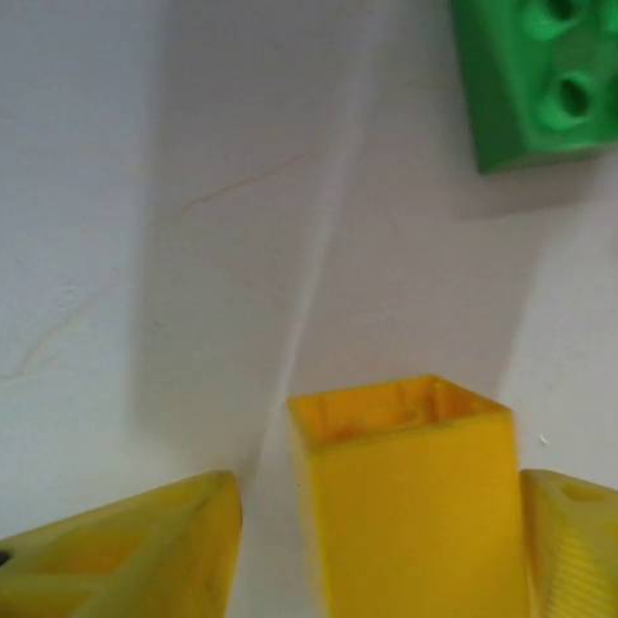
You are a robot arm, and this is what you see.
Input: To get the yellow lego seen at x=406, y=541 out of the picture by the longest sideways route, do I slide it left or right?
Output: Left
Input: Reading the photo row by row from the bottom, which of the green lego seen at x=567, y=77 or the yellow lego seen at x=406, y=541 would you reach first?
Output: The yellow lego
Input: Suppose the yellow lego seen at x=406, y=541 stays put and the green lego seen at x=567, y=77 is blown toward it. Would the green lego seen at x=567, y=77 drift to the right in the photo?
Output: No
Input: Suppose someone pokes the green lego seen at x=567, y=77 so it slides right in the picture; does it go away from the centre or toward the centre of the frame?
Output: Away from the centre
